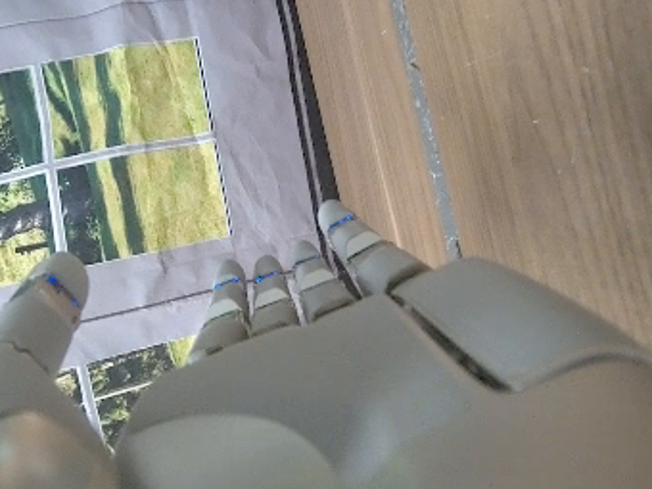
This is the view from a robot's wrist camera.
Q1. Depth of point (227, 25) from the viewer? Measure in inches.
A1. 20.5 inches

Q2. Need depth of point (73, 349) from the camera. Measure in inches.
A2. 17.9 inches

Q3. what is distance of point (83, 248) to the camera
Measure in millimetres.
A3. 455 millimetres

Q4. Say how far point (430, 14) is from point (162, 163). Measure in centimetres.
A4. 34.7 centimetres

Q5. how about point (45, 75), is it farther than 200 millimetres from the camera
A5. Yes

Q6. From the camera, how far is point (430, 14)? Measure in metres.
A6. 0.255 metres

